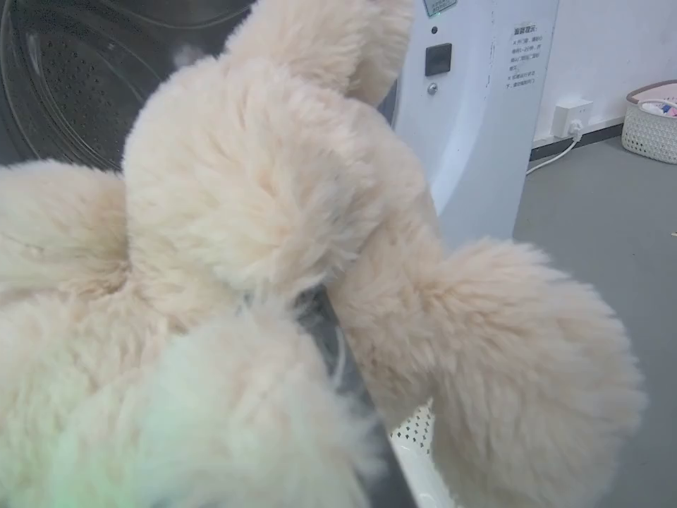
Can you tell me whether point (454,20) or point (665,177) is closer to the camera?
point (454,20)

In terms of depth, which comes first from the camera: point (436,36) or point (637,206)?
point (436,36)

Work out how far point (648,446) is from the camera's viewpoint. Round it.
approx. 49 centimeters

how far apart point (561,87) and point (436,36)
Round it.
approx. 95 centimeters

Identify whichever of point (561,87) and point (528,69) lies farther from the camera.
point (561,87)

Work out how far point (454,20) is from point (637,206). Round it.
approx. 88 centimeters

